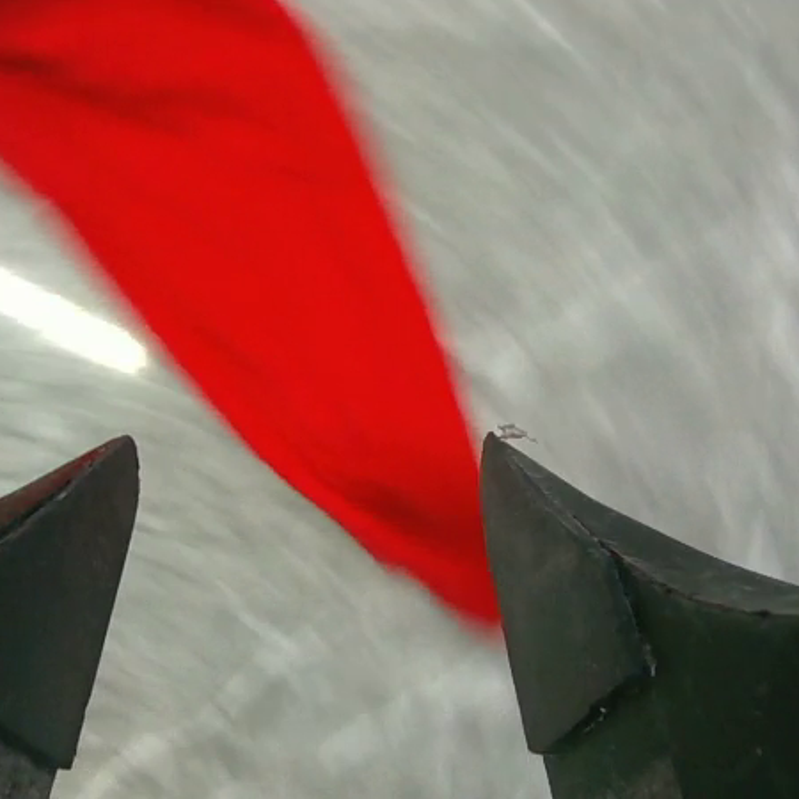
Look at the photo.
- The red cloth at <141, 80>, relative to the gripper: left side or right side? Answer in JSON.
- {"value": "left"}
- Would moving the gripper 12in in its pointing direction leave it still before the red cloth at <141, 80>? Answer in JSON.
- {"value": false}
